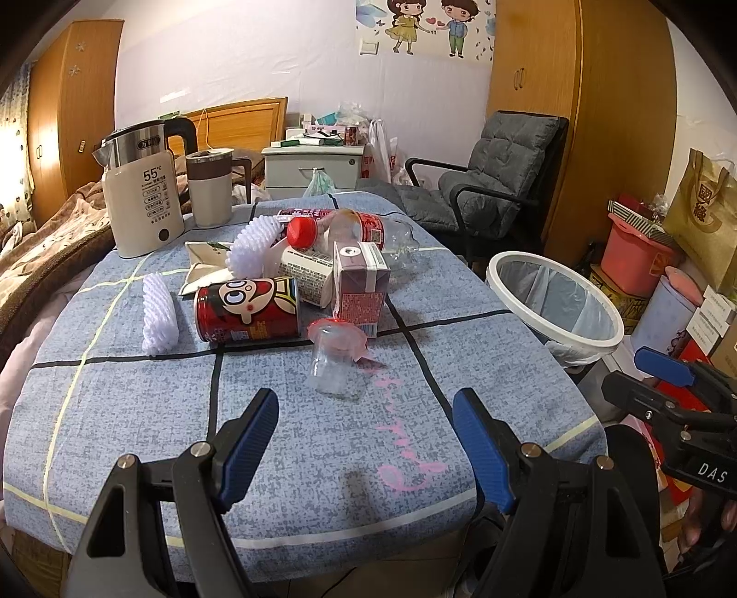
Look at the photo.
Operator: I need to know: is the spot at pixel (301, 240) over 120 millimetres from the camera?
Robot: yes
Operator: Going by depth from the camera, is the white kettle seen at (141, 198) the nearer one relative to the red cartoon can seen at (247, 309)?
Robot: no
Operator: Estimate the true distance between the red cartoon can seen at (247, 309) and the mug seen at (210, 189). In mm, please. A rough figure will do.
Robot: 333
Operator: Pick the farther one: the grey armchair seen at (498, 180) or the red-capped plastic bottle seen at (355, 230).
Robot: grey armchair
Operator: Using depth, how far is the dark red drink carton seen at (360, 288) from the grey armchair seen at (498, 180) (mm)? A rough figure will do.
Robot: 793
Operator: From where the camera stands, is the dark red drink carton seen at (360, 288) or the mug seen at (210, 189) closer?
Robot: dark red drink carton
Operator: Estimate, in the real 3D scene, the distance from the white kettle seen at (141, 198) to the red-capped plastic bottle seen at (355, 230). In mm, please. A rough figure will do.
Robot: 354
